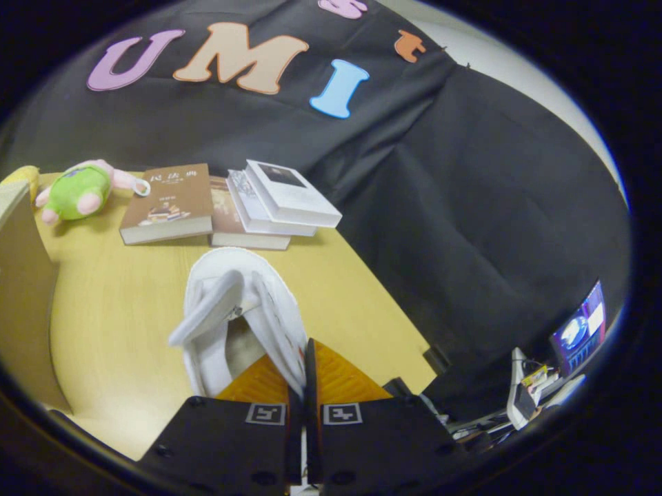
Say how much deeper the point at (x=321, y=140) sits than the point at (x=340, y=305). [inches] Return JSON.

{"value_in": 14.4}

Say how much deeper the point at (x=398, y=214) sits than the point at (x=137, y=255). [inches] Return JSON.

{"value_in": 28.1}

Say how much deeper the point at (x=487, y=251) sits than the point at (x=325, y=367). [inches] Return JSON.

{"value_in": 24.5}

